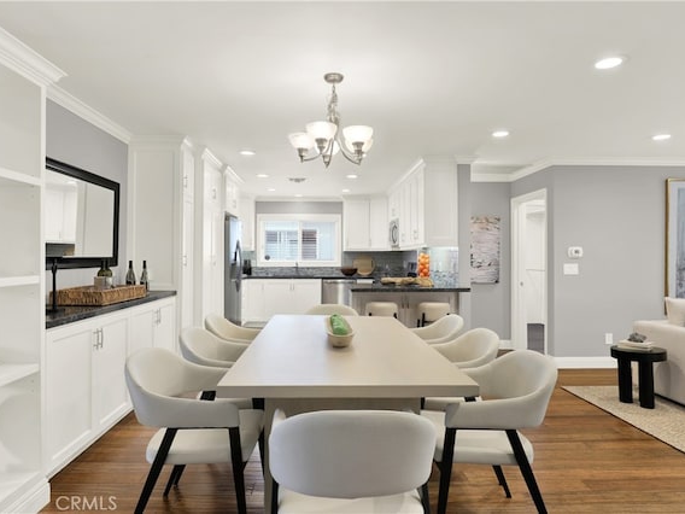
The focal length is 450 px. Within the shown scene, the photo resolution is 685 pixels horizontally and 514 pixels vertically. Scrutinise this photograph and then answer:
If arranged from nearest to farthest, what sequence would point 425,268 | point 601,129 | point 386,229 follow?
point 601,129 → point 425,268 → point 386,229

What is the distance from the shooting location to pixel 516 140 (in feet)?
14.8

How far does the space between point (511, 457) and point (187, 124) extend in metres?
3.49

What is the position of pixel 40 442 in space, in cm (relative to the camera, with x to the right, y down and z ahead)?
(-153, 94, 227)

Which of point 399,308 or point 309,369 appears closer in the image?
point 309,369

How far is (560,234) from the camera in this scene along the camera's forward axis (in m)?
5.36

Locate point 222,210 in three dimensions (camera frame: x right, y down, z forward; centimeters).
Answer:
(-152, -59, 573)

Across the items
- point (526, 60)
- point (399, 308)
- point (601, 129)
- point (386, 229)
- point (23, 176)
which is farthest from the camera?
point (386, 229)

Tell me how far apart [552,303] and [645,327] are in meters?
1.20

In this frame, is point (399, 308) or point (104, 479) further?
point (399, 308)

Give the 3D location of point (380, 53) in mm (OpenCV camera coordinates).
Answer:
(209, -1124, 2523)

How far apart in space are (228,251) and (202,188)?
1293 mm

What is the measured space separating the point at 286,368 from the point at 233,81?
77.3 inches

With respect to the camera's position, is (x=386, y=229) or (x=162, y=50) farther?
(x=386, y=229)

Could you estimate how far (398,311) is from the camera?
16.5 feet

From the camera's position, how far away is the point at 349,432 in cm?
129

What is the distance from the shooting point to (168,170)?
4359mm

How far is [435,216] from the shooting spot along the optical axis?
514 cm

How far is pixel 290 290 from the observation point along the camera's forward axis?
8068 millimetres

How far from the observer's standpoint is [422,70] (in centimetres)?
276

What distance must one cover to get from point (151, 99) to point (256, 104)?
2.46ft

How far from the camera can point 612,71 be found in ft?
9.25

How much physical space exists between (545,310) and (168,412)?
192 inches
